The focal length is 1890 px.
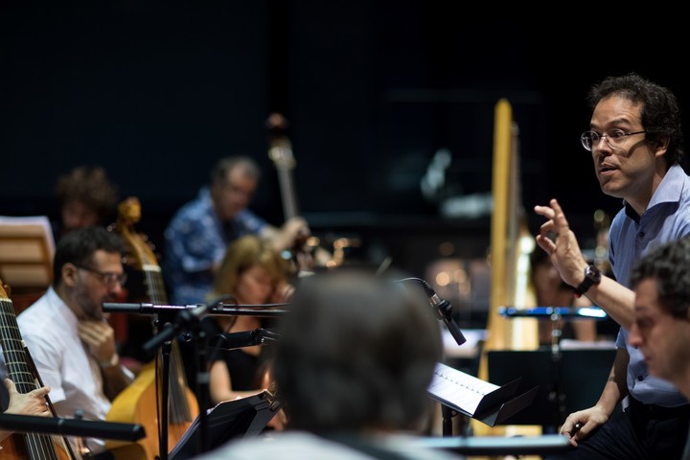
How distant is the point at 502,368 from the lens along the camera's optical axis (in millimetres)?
7621

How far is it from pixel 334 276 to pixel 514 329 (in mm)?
7685

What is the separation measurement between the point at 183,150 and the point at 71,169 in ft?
3.67

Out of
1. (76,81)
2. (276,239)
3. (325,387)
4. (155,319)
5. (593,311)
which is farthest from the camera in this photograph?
(76,81)

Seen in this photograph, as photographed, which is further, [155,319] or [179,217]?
[179,217]

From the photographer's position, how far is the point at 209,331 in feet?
28.0

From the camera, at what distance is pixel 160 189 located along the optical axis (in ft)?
53.8

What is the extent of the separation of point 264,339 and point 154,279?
2948 mm

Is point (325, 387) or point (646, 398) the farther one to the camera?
point (646, 398)

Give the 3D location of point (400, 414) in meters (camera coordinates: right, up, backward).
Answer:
(0.09, -0.31, -3.18)

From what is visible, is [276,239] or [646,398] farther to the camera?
[276,239]

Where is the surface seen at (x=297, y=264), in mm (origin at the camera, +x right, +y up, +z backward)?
(-263, -188, -10492)

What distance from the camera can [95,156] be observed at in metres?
15.9

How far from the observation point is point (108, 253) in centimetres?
782

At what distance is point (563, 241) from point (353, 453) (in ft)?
9.01

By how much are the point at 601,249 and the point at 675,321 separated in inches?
304

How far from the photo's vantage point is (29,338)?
24.0ft

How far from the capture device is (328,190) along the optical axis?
16.8 meters

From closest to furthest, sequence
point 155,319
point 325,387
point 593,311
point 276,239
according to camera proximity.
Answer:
point 325,387 < point 155,319 < point 593,311 < point 276,239

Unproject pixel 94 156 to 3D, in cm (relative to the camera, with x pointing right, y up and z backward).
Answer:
(-210, 61, -1586)

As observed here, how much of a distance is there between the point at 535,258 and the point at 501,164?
620 millimetres

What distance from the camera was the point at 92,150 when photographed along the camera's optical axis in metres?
15.9

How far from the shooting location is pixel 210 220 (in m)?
13.3
